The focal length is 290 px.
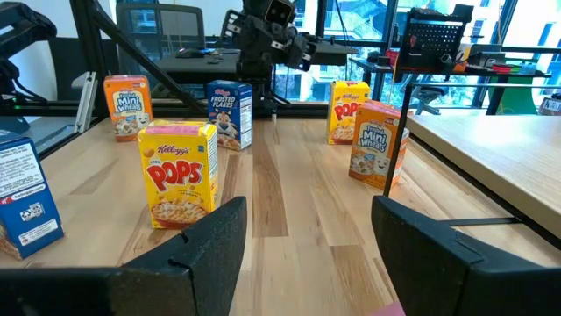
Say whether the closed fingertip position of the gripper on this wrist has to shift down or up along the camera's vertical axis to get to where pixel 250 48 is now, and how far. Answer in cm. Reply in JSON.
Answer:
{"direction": "up", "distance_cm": 21.1}

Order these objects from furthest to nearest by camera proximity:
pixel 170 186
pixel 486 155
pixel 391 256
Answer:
pixel 486 155
pixel 170 186
pixel 391 256

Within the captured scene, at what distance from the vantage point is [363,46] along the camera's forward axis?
3.778 m

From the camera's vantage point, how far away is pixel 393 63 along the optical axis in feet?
7.883

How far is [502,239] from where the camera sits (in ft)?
1.151

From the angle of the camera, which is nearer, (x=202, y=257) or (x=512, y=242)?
(x=202, y=257)

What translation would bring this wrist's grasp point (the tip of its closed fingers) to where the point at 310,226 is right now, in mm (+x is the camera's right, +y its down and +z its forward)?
(21, 67, 251)

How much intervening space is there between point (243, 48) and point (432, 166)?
0.408 metres

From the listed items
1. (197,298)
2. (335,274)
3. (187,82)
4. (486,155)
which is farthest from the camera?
(187,82)

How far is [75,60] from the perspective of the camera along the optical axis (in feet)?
9.992

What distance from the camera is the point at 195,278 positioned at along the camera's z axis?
6.2 cm

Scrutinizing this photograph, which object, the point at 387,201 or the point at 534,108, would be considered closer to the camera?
the point at 387,201

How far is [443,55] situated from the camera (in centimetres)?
225.8

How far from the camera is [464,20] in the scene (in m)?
2.151

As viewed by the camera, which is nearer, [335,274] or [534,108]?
[335,274]

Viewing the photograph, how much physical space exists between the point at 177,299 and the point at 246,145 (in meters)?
0.521

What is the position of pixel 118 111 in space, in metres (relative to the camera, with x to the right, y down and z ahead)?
(-0.322, -0.091, 0.543)

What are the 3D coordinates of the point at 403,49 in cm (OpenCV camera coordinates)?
(91.6, -84.6, 220.4)

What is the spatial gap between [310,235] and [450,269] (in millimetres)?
291

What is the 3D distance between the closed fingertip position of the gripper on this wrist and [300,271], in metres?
0.208

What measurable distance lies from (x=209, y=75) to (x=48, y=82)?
10.522 ft

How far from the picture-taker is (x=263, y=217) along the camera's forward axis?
0.371 m

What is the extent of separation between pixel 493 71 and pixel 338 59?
6.918 ft

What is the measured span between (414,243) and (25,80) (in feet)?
13.262

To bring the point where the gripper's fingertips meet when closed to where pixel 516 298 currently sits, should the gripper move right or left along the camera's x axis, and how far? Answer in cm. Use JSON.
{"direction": "right", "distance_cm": 2.7}

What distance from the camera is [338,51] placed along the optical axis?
3.642ft

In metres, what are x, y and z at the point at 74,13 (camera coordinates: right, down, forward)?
(-0.446, -0.305, 0.594)
